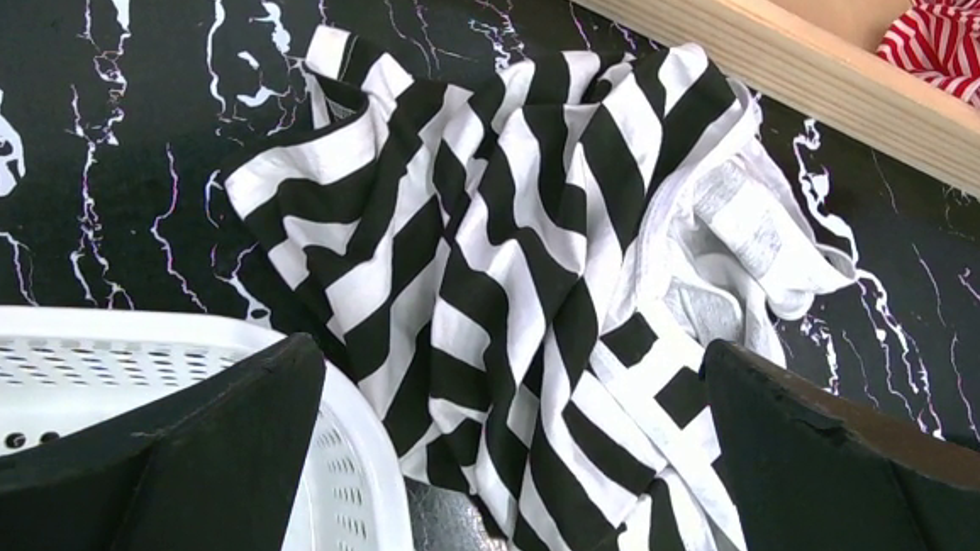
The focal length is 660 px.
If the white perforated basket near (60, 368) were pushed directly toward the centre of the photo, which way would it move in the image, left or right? Right
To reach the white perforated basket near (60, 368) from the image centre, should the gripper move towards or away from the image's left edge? Towards
